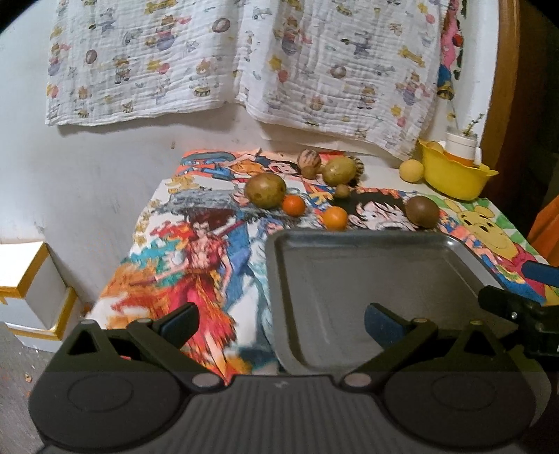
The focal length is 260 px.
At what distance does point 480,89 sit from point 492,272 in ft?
1.980

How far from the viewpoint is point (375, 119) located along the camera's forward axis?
20.87 inches

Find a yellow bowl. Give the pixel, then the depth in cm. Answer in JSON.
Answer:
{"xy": [454, 174], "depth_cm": 47.1}

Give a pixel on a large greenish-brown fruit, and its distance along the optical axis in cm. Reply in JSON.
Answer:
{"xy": [265, 190], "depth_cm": 35.8}

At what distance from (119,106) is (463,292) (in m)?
0.725

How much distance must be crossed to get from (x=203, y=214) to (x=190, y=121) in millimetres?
309

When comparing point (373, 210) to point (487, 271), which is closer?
point (487, 271)

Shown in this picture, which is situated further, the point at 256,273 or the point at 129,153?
the point at 129,153

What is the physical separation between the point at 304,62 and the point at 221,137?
0.249 m

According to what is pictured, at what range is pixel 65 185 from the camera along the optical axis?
52.7 cm

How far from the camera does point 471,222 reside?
0.441 meters

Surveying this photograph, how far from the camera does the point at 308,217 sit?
380mm

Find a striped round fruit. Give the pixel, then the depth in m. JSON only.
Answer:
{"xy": [309, 160], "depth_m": 0.503}

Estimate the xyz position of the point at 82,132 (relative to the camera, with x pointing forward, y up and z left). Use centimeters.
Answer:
(45.9, 27.5, 49.7)

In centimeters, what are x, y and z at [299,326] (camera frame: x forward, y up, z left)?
(21.9, -7.4, -1.6)

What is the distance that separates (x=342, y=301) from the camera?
25.0cm

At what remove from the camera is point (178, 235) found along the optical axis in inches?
11.81

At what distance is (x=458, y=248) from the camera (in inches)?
13.14

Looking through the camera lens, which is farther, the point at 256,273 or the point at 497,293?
the point at 256,273

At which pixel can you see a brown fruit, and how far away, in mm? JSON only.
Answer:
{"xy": [422, 211], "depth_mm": 376}

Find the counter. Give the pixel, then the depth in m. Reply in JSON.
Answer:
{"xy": [168, 279], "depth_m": 0.252}

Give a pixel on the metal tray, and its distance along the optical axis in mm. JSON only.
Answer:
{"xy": [367, 244], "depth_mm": 334}

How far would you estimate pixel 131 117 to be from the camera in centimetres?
46.1
